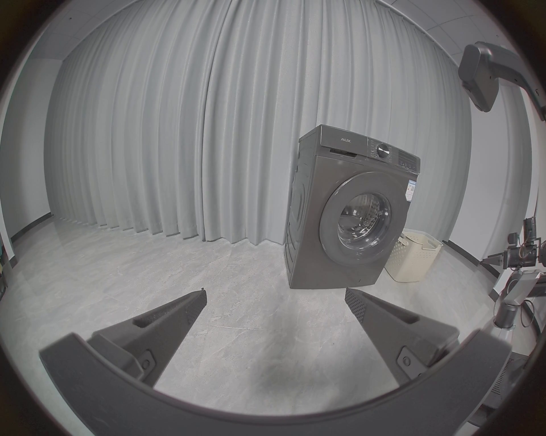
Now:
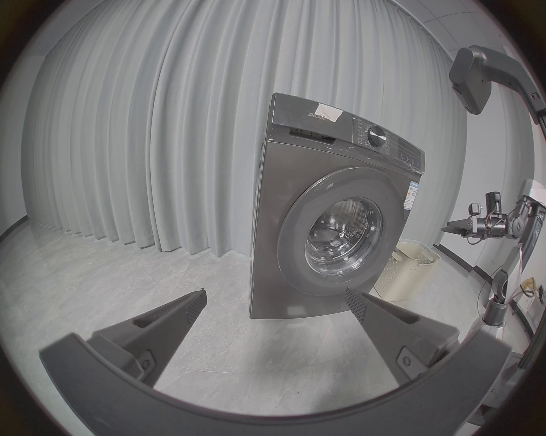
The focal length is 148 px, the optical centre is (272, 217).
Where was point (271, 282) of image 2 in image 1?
[312, 253]
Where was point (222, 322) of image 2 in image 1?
[268, 292]
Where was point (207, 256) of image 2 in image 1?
[245, 244]
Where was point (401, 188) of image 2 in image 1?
[403, 185]
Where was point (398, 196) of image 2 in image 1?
[401, 191]
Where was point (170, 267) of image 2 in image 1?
[216, 253]
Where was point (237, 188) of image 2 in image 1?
[274, 187]
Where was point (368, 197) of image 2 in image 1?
[378, 192]
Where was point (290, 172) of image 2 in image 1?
[329, 175]
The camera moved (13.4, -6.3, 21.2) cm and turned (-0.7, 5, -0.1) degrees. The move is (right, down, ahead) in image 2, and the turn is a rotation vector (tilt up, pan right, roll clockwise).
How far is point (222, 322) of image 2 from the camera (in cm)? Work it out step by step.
Same point in image 1: (268, 292)
Lens distortion: too large to triangulate
Depth ≈ 56.2 cm
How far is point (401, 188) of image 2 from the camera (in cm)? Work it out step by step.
Same point in image 1: (403, 185)
Lens distortion: too large to triangulate
Depth ≈ 40.8 cm
